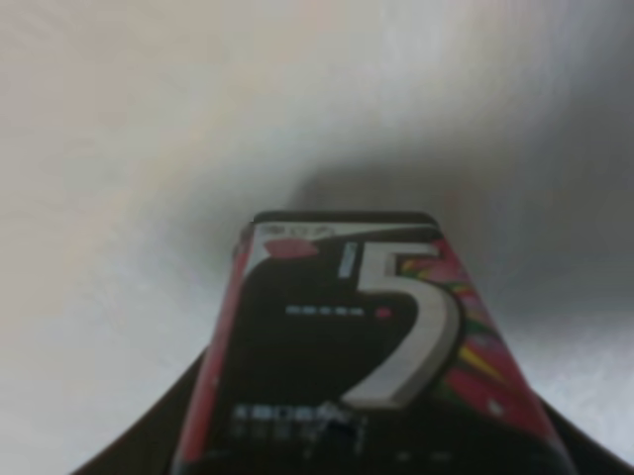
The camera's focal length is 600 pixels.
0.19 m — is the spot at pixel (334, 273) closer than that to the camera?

yes

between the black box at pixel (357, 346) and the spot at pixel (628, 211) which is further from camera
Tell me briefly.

Farther: the spot at pixel (628, 211)

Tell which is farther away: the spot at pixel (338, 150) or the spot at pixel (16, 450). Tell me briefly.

Farther: the spot at pixel (16, 450)

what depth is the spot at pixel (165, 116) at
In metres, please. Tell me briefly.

Estimated at 0.123 m.

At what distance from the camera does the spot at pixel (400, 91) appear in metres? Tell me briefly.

Depth: 0.119 m.

